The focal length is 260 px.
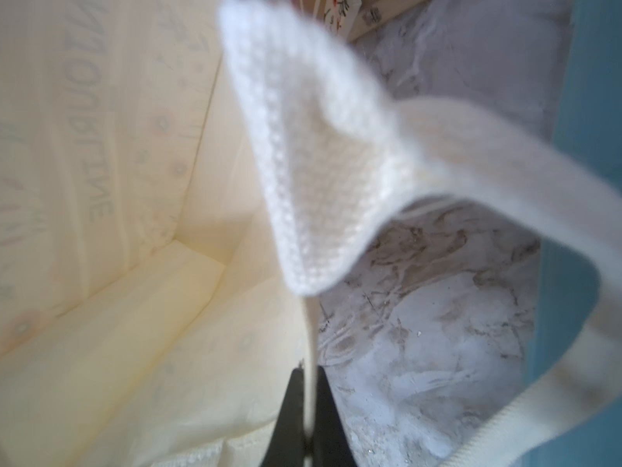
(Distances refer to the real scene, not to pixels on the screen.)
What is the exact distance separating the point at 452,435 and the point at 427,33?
343 mm

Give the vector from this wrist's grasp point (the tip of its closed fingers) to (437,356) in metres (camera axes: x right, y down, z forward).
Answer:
(0.097, 0.038, 0.106)

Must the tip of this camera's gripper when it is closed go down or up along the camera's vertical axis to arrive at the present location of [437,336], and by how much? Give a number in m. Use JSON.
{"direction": "down", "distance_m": 0.025}

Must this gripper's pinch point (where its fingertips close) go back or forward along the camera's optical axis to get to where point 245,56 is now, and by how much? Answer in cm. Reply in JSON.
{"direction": "back", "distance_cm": 5.7}

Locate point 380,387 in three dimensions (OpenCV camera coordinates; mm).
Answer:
(59, 122, 224)

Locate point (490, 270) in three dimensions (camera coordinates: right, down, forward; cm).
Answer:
(13.1, 2.5, 19.4)

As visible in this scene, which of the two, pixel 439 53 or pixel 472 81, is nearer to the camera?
pixel 472 81

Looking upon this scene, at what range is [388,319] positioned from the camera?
233 mm

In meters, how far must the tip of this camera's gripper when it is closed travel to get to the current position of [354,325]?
0.166

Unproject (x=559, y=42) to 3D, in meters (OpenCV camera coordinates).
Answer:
(0.188, -0.135, 0.200)

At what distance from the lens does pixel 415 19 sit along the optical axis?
292 millimetres

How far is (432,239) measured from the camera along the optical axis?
22.5cm

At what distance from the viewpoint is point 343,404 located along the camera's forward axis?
0.788 ft

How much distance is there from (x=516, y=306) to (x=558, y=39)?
192 millimetres

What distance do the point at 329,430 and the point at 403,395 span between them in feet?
0.581

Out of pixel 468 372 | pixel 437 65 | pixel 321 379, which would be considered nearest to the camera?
pixel 321 379

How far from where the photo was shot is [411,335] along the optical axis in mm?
218

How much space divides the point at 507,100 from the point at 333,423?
0.841 ft

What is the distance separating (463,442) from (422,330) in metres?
0.069

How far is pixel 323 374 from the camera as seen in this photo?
88mm

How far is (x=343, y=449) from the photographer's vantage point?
61mm

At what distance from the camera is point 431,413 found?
196mm

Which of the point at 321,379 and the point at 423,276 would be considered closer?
the point at 321,379

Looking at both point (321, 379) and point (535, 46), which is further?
point (535, 46)

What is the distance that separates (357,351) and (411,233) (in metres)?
0.113

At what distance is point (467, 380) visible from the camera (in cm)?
18.7

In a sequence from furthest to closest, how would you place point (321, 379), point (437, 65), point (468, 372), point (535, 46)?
point (437, 65)
point (535, 46)
point (468, 372)
point (321, 379)
